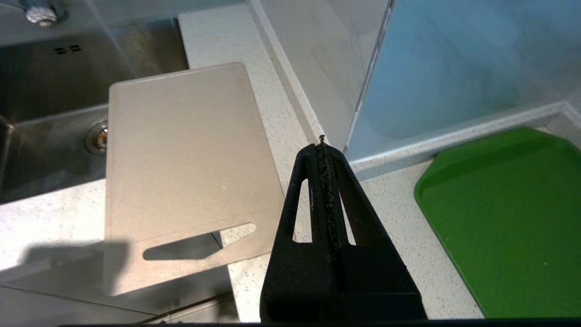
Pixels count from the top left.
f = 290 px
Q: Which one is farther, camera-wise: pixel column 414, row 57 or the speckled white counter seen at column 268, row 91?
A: It's the speckled white counter seen at column 268, row 91.
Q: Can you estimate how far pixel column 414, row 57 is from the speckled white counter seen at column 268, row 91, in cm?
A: About 31.5 centimetres, straight-line.
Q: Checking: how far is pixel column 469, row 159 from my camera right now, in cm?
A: The depth is 44.6 centimetres.
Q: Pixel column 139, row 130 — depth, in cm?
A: The depth is 48.6 centimetres.
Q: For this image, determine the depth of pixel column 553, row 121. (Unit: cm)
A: Approximately 48.7 centimetres.
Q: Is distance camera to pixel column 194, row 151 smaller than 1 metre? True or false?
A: True.
